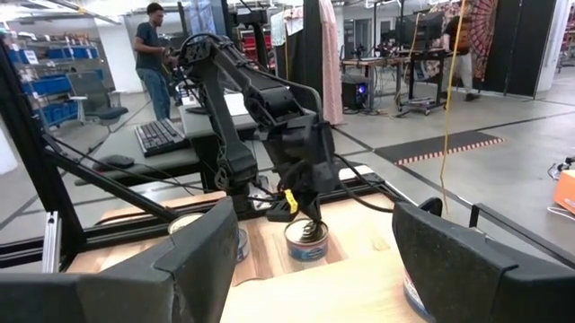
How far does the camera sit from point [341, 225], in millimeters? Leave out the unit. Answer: 646
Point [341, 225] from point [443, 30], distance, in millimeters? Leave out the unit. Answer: 4325
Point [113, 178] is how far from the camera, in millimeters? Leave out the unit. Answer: 824
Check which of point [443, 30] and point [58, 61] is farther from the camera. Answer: point [58, 61]
